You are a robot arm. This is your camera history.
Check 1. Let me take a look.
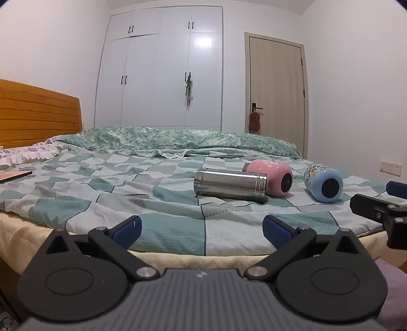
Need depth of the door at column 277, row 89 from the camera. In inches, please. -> I'd say 86.7 inches.
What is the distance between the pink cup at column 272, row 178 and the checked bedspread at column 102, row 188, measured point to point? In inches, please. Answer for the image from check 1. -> About 15.0 inches apart.
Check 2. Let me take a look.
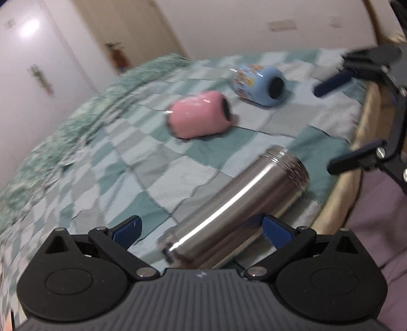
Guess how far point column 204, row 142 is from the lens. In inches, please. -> Estimated at 13.5 inches.
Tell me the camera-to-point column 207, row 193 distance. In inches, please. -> Roughly 9.7 inches from the viewpoint.
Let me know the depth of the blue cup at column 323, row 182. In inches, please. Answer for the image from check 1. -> Depth: 13.9 inches.
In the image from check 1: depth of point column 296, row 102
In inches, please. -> Looks like 87.7 inches.
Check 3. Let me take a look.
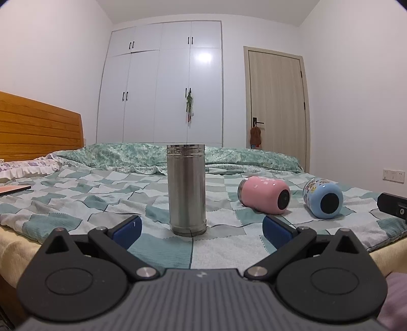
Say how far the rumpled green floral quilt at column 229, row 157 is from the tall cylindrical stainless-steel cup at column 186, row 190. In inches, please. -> About 35.0 inches.
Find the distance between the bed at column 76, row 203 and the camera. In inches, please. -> About 13.8 inches from the camera.
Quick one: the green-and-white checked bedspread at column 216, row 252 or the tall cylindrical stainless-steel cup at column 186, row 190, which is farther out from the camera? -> Farther: the tall cylindrical stainless-steel cup
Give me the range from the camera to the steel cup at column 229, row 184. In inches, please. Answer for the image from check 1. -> Looks like 14.9 inches.
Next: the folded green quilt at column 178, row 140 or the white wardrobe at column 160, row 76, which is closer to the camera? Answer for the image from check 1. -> The folded green quilt is closer to the camera.
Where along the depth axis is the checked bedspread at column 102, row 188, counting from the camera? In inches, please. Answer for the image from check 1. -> Roughly 15.2 inches.
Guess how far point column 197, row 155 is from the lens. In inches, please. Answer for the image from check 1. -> Close to 41.8 inches.
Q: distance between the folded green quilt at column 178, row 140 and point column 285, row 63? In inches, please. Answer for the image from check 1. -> Roughly 80.4 inches.
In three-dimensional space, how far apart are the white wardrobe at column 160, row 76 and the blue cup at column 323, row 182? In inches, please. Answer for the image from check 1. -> It comes to 91.3 inches.
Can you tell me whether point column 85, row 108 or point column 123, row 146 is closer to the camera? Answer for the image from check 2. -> Pretty sure it's point column 123, row 146.
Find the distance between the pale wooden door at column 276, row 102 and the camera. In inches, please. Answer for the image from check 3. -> Estimated at 88.7 inches.
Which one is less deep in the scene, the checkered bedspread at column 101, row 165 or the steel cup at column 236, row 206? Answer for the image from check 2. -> The nearer one is the steel cup.
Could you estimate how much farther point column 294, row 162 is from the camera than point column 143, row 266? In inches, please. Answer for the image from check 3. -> Point column 294, row 162 is 45.4 inches farther back.
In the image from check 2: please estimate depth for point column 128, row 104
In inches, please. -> It's roughly 33.4 inches from the lens.
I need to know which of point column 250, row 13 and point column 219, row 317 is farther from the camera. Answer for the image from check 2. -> Point column 250, row 13 lies farther out.
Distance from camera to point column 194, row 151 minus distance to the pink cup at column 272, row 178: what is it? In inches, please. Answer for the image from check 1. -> Something like 27.2 inches.
